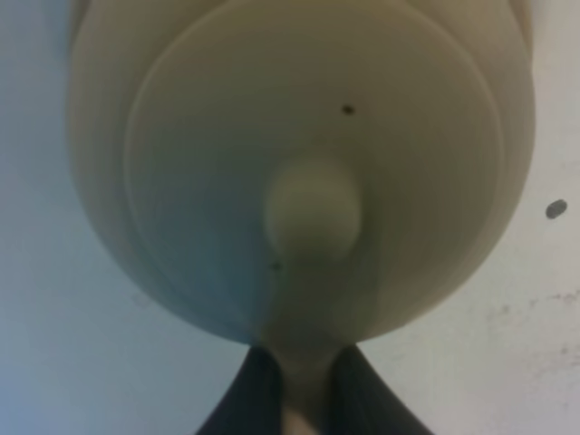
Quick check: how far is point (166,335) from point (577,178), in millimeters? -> 141 mm
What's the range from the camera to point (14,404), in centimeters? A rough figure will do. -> 21 cm
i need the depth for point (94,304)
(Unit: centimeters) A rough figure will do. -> 19 cm
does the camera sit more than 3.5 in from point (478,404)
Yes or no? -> yes
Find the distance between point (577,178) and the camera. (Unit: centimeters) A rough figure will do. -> 16 cm
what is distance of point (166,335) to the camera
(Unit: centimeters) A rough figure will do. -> 19 cm
